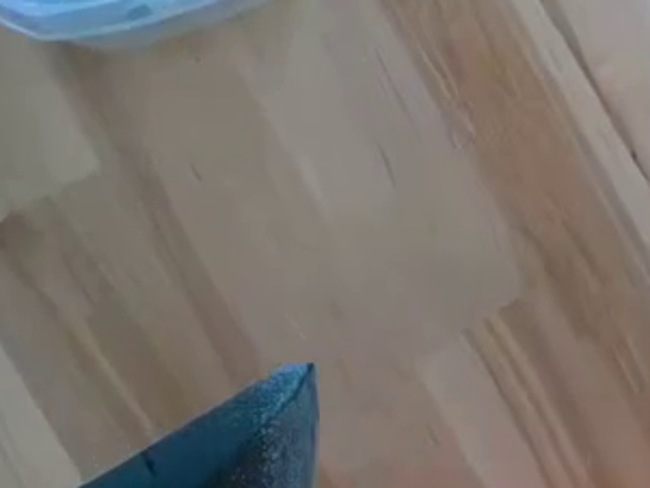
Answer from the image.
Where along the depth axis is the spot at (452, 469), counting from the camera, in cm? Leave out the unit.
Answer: 19.3
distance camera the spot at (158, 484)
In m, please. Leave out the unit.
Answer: 0.071
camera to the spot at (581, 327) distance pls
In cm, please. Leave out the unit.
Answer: 19.6
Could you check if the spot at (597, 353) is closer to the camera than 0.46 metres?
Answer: Yep
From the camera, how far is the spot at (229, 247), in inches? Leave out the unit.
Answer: 7.9
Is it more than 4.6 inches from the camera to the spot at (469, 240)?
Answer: Yep
